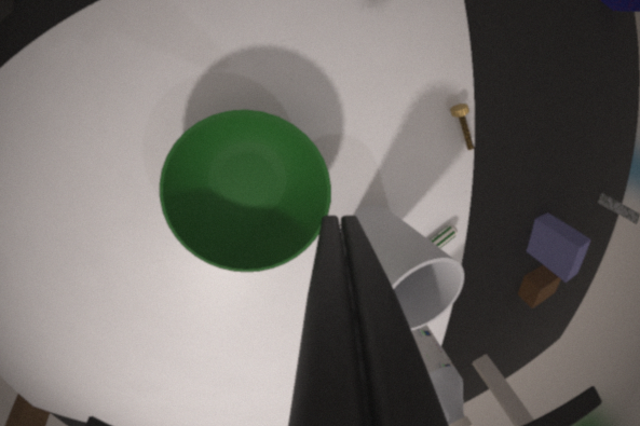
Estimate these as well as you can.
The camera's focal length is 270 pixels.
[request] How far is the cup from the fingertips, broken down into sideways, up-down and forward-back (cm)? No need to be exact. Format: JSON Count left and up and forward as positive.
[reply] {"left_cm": -5, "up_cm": -5, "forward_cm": 3}
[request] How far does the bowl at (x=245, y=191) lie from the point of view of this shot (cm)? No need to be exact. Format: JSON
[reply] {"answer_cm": 23}
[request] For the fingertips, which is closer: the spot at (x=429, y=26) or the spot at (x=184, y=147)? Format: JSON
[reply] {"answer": "spot at (x=184, y=147)"}
